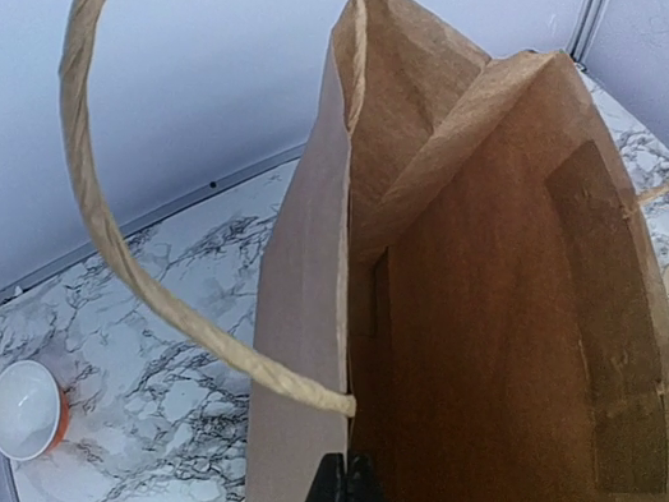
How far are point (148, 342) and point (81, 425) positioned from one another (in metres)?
0.14

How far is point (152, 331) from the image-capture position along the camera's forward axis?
1.570 feet

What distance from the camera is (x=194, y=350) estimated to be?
46.4 cm

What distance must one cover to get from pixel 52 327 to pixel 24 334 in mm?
53

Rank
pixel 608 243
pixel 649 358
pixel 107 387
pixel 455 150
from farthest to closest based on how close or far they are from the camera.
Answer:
pixel 107 387 > pixel 455 150 > pixel 608 243 > pixel 649 358

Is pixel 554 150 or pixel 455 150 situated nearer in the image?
pixel 554 150

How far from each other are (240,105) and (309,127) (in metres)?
0.12

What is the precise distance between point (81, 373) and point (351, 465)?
49.7 cm

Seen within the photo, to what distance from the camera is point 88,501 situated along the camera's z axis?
0.37 metres

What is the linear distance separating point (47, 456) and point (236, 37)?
54.6 centimetres

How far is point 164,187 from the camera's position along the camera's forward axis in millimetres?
567

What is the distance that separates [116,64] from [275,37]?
18.8 cm

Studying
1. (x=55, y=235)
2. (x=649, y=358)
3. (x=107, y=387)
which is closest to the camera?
(x=649, y=358)

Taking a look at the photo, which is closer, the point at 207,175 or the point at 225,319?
the point at 225,319

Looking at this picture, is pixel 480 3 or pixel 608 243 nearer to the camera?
pixel 608 243

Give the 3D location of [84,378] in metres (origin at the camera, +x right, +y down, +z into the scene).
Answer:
(-0.304, 0.155, 0.450)

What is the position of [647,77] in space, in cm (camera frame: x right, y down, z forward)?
(59.1, -32.7, 62.0)

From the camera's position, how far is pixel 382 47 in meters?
0.18

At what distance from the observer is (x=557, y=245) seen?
18.7 cm

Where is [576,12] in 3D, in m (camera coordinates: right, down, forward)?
(0.465, -0.460, 0.654)

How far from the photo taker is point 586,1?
2.083 feet

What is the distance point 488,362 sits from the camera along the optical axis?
0.748 feet

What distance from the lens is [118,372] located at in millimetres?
454
